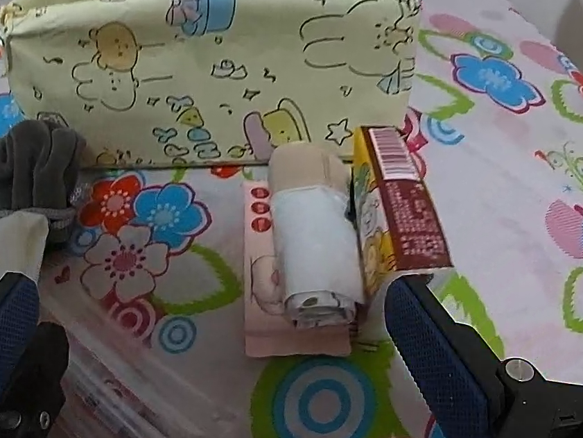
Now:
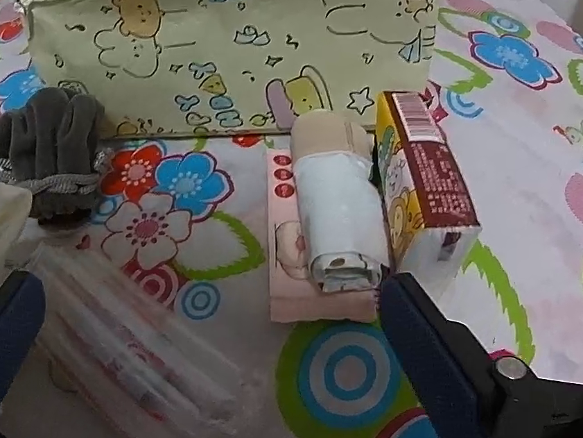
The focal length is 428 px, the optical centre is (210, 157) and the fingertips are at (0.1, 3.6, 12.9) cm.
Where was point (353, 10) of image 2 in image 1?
[331, 43]
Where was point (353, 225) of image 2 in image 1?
[327, 263]
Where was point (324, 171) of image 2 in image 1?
[299, 207]
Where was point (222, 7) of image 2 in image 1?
[199, 42]
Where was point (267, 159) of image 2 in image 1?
[244, 191]
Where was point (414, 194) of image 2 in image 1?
[388, 235]
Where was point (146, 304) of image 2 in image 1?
[123, 338]
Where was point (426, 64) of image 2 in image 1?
[406, 94]
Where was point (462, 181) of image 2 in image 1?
[436, 220]
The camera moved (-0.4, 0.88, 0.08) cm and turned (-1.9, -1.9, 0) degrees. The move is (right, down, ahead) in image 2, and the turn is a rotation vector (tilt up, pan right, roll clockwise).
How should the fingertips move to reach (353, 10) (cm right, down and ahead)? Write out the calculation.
Same point in image 1: (331, 43)
Lens distortion: too large to triangulate
Depth by eye ≈ 16.8 cm
Right of the camera ≈ 6.1 cm
Down from the camera ≈ -6.3 cm
Offset = (right, down, depth) − fingertips = (6.1, -6.3, 16.8) − (0.1, 3.6, 12.9) = (6.0, -9.9, 3.9) cm
Would the fingertips close on that exact spot? no
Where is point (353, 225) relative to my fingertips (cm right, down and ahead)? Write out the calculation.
Same point in image 1: (327, 263)
Lens distortion: too large to triangulate
Depth by eye ≈ 14.2 cm
Right of the camera ≈ 5.0 cm
Down from the camera ≈ 2.4 cm
Offset = (right, down, depth) − fingertips = (5.0, 2.4, 14.2) − (0.1, 3.6, 12.9) = (4.9, -1.2, 1.3) cm
Would the fingertips close on that exact spot? no
